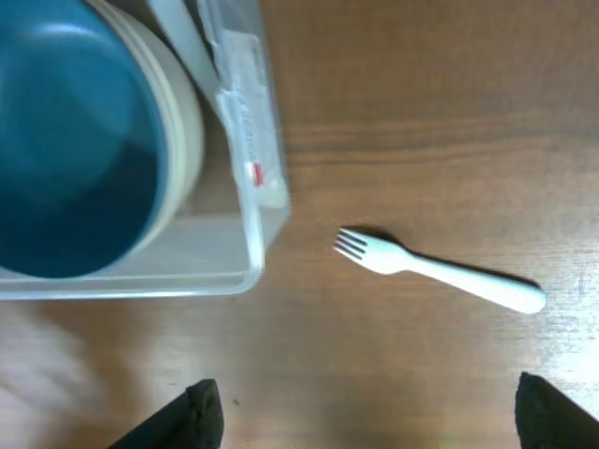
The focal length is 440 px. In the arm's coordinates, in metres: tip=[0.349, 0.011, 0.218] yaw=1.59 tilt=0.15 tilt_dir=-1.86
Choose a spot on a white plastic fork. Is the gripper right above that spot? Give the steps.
White plastic fork: at (377, 254)
Going straight down, the gripper lands at: (404, 170)
Gap right in the image: about -0.016 m
Gap up in the image: about -0.063 m
Image right, in the arm's axes = (cos(yaw), sin(yaw)) = (cos(1.59), sin(1.59)) = (-0.019, 1.000)
Image up, in the arm's axes = (-sin(yaw), cos(yaw)) = (-1.000, -0.019)
Move = gap right * image right + gap up * image up = -0.016 * (-0.019, 1.000) + (-0.063) * (-1.000, -0.019) = (0.063, -0.015) m
Target = tip + move = (0.349, 0.011) + (0.063, -0.015) = (0.412, -0.004) m
Distance to move = sqrt(0.063^2 + (-0.015)^2) = 0.065 m
Lined up (within 0.02 m)? 0.065 >= 0.02, so no
